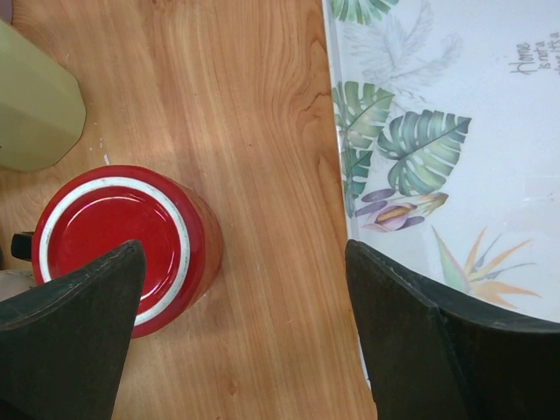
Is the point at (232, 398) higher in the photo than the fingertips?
no

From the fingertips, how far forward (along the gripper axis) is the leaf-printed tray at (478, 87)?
about 147 mm

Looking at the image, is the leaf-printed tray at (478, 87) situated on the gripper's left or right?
right

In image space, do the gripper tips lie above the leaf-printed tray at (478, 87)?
no

